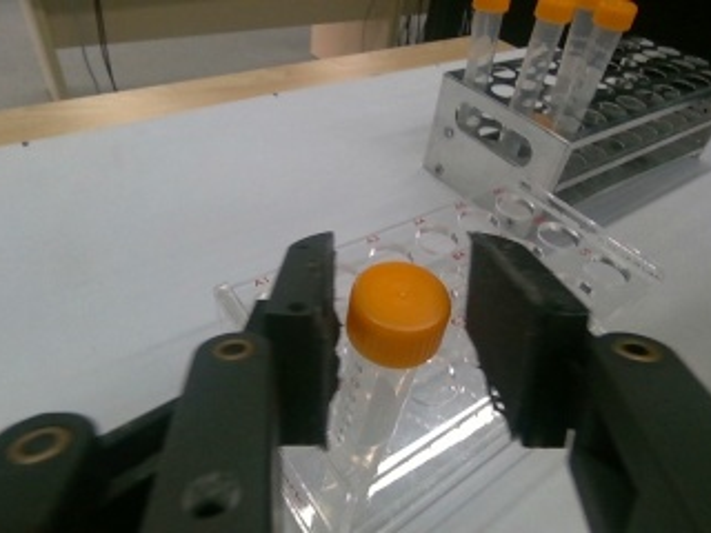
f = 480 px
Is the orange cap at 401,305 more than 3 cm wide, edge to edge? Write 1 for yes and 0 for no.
0

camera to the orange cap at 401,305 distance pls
Approximately 3.3 in.

